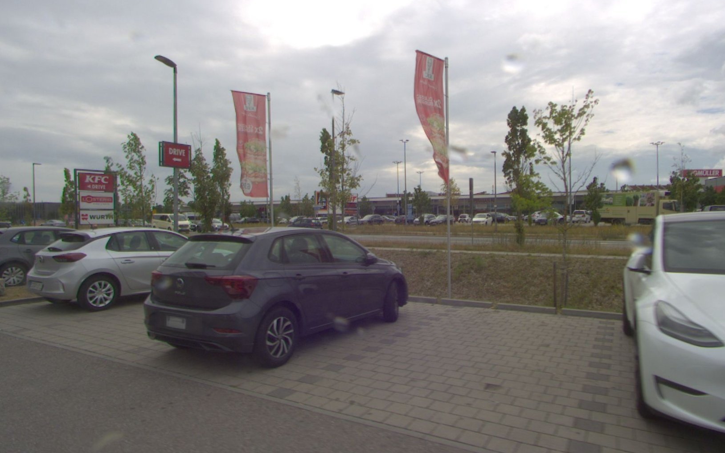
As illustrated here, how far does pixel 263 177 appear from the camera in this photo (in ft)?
58.0

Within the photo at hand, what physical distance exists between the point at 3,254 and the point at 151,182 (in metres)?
12.3

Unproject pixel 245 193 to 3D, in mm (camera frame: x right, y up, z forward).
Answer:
(-4456, 1208, 17049)

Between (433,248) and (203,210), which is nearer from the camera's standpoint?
(203,210)

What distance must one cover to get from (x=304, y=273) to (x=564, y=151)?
8634 mm

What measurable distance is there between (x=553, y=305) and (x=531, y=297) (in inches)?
30.8

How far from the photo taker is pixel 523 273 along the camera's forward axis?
47.3 feet

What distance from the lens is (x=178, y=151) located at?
502 inches

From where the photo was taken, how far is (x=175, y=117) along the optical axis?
12.6 m

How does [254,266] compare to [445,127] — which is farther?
[445,127]

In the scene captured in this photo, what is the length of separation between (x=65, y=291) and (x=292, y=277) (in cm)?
508

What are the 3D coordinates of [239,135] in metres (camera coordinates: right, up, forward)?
(-4.69, 3.38, 17.05)

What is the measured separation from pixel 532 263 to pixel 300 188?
46.9 metres

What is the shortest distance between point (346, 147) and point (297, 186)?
4503cm

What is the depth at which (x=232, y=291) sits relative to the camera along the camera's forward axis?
4.43 meters

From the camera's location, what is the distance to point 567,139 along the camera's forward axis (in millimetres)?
11240

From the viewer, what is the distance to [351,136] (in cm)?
1459

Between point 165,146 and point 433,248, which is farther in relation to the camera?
point 433,248

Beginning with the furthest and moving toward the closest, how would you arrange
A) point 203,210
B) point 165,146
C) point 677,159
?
point 677,159 > point 203,210 > point 165,146

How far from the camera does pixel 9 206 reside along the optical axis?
39969 mm

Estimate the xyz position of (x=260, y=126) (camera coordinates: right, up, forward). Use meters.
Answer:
(-4.01, 3.80, 17.47)

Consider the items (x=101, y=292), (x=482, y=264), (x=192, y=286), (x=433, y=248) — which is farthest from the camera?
(x=433, y=248)

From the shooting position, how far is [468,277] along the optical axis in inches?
594
